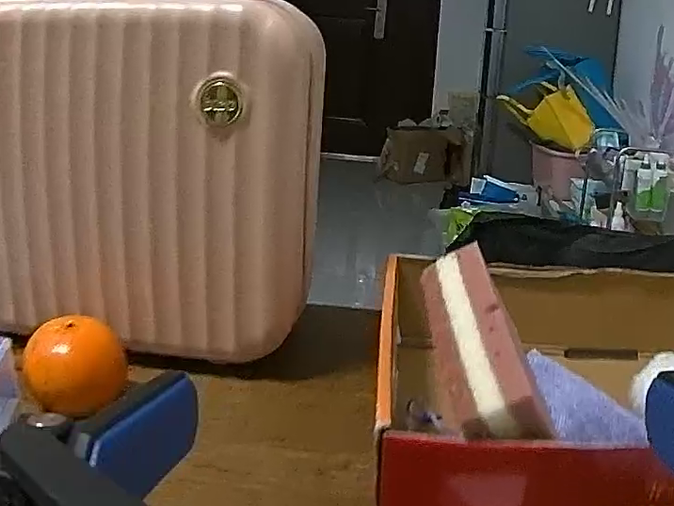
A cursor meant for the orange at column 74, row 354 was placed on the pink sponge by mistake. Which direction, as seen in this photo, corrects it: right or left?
left
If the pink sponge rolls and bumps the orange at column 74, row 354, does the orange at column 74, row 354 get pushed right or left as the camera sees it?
left
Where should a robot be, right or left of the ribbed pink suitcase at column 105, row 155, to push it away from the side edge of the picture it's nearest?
left
